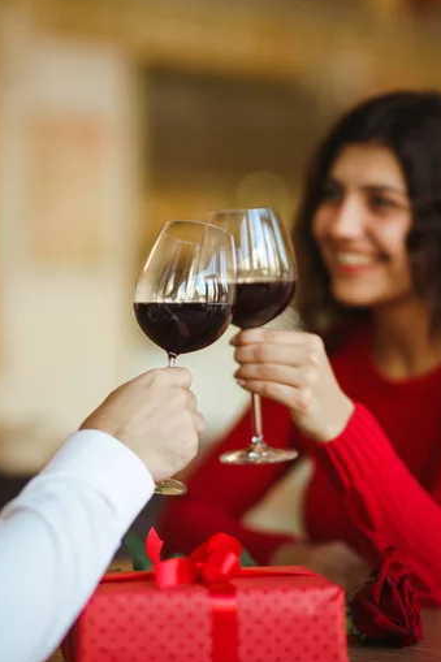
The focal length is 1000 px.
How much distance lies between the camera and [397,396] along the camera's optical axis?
1785mm

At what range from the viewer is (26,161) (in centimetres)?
607

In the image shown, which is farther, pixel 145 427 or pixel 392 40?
pixel 392 40

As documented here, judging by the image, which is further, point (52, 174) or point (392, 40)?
point (392, 40)

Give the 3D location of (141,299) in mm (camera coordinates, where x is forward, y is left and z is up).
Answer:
(1056, 84, 33)

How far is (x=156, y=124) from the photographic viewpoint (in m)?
7.02

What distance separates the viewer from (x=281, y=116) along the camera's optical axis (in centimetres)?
749

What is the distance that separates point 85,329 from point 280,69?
2309 mm

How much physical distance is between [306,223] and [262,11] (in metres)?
5.12

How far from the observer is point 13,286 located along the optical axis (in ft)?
19.8

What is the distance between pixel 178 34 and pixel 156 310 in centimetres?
572

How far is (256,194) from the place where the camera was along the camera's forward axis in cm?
750

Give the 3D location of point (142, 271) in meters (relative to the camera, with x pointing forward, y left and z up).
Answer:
(1.04, 0.08, 0.06)

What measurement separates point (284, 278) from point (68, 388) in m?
5.18

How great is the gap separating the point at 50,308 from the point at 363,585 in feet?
17.4

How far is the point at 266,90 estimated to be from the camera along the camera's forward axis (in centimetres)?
737

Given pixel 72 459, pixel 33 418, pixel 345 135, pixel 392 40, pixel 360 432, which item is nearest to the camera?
pixel 72 459

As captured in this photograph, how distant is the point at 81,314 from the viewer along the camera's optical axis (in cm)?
635

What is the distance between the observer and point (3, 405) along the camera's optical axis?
6040 millimetres

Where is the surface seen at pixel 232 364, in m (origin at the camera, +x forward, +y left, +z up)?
(7.20, -0.08, -0.24)

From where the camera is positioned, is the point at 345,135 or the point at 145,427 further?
the point at 345,135

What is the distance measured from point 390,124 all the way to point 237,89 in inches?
230

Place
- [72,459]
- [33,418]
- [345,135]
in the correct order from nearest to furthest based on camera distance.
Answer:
[72,459], [345,135], [33,418]
